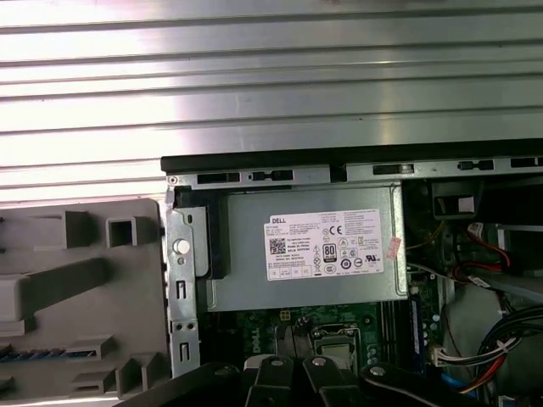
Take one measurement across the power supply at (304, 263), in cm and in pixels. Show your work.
Physical span ≈ 7.9 cm
Edge pixels: (301, 185), (307, 306)
Apparent span = sqrt((307 - 301)^2 + (306 - 185)^2) = 121 px
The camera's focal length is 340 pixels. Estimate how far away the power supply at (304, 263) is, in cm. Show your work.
Distance from the camera = focal length * physical span / apparent span = 340 * 7.9 / 121 = 22.2 cm
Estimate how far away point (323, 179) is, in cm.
21.3
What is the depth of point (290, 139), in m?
0.38
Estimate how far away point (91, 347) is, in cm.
34.4
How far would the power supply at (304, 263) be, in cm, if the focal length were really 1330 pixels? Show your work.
Distance from the camera = focal length * physical span / apparent span = 1330 * 7.9 / 121 = 86.8 cm
